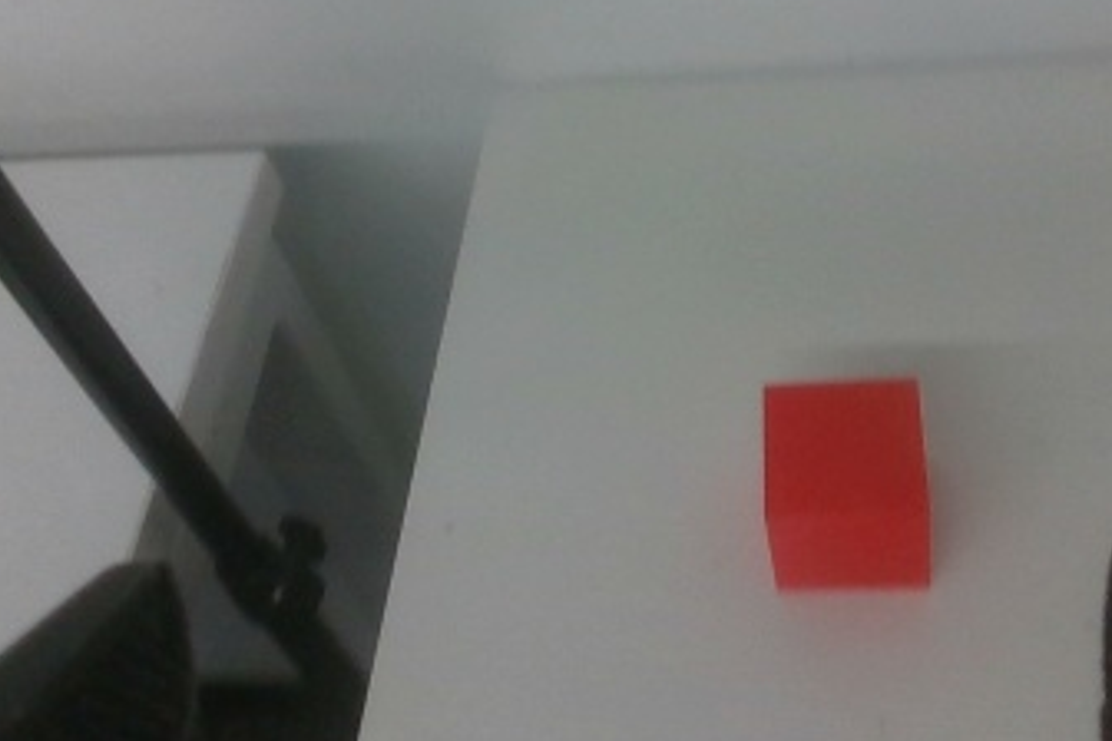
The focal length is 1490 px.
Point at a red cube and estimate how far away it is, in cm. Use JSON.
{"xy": [848, 497], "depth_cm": 44.8}
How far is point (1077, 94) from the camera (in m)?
0.600
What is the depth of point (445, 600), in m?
0.509
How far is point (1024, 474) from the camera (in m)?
0.497
